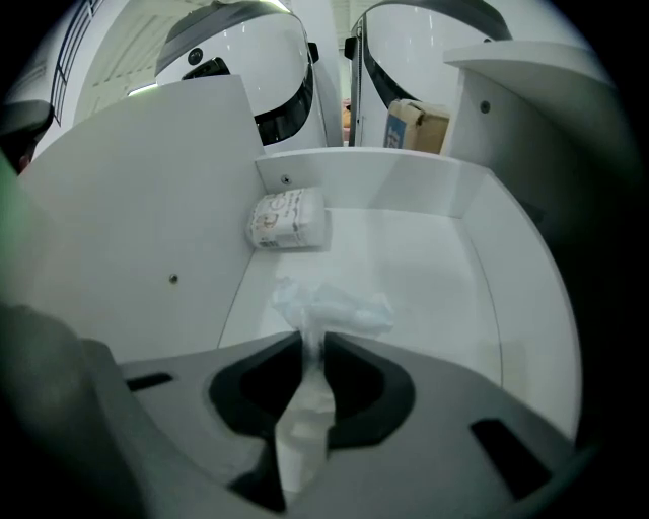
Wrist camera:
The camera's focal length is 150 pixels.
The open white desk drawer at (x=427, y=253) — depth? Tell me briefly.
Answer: About 15.0 centimetres.
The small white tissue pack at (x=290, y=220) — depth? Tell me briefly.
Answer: About 15.0 centimetres.
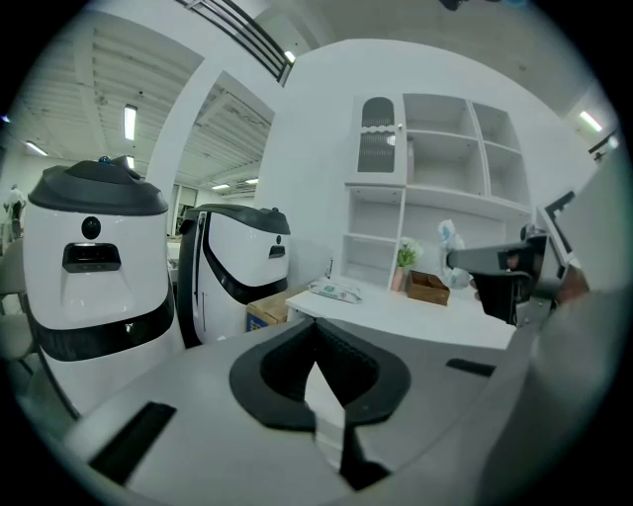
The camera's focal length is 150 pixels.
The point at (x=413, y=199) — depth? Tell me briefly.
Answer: About 69.0 centimetres.
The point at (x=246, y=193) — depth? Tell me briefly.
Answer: About 380.0 centimetres.
